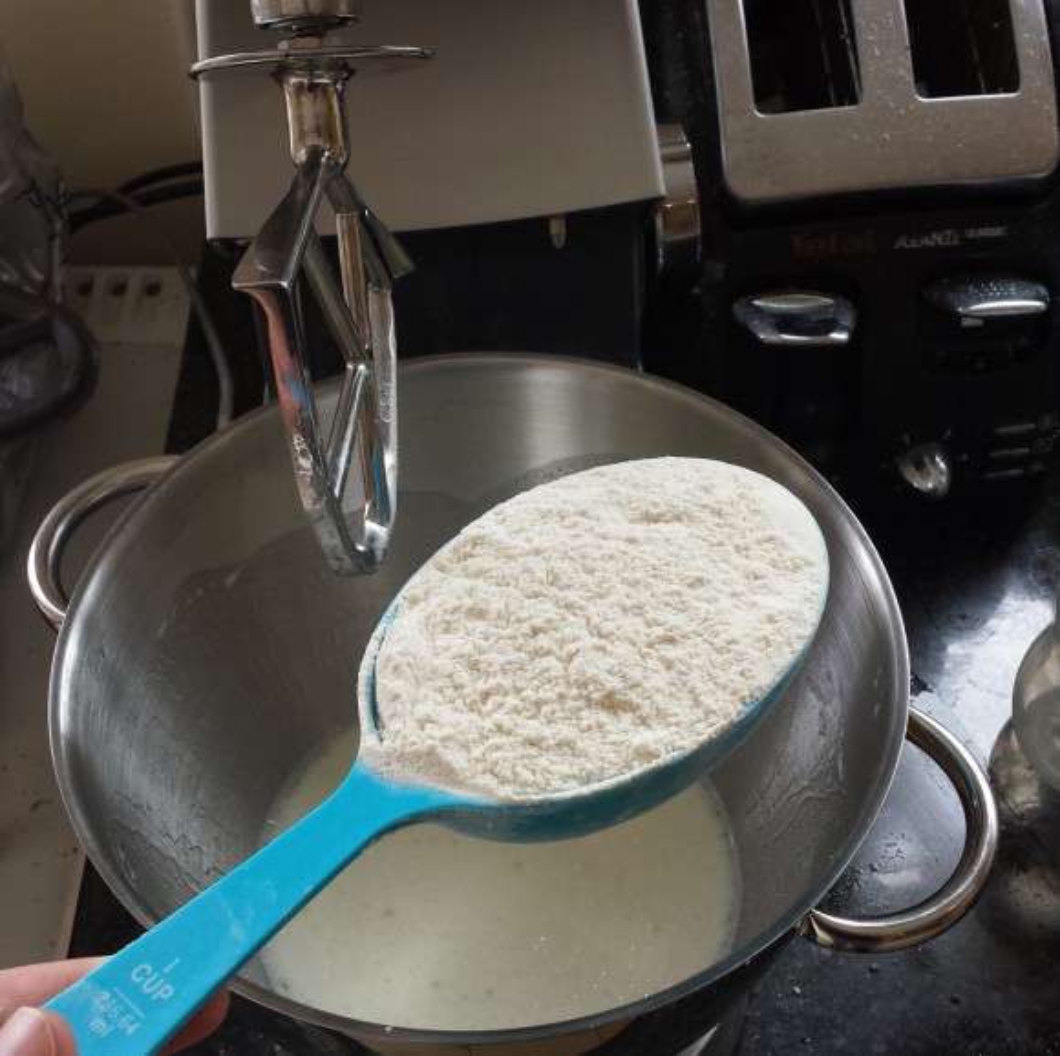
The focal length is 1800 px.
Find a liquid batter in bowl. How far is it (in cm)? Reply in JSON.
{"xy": [508, 918], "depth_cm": 53.6}
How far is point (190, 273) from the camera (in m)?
0.753
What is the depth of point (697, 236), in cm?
54.6
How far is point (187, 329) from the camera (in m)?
0.728
